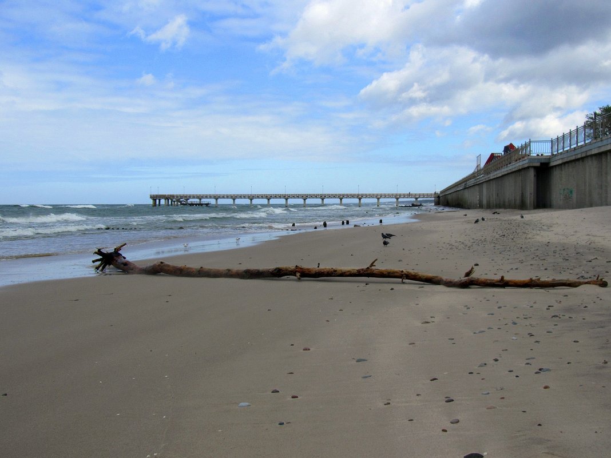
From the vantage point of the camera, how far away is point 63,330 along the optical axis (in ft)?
15.5

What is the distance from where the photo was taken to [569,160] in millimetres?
18906

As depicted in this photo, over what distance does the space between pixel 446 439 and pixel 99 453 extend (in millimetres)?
1796

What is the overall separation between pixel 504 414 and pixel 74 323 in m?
4.40

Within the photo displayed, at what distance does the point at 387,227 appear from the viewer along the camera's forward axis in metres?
18.5

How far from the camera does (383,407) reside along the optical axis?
271cm

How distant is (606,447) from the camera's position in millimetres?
2125

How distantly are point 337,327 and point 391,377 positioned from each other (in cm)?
143

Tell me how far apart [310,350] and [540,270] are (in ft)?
15.3

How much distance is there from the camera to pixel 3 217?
45.3 meters

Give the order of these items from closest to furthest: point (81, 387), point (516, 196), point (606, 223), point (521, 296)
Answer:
point (81, 387), point (521, 296), point (606, 223), point (516, 196)

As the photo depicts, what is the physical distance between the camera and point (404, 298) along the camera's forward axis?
19.2 feet

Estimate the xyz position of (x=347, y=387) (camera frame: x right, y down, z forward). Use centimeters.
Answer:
(28, 106, 303)

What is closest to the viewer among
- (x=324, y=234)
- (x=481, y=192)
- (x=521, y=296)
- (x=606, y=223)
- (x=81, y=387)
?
(x=81, y=387)

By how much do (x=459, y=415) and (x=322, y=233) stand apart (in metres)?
15.2

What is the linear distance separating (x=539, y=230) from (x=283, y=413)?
10.1 m

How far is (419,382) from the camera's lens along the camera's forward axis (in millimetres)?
3047

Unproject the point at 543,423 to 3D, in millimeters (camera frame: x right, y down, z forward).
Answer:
(1247, 1023, 2389)

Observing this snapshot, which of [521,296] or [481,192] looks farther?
[481,192]

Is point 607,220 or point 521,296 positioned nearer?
point 521,296

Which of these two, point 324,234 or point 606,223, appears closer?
point 606,223

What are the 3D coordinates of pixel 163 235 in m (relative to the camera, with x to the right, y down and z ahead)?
(-6.29, 0.30, 20.14)

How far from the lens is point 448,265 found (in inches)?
325
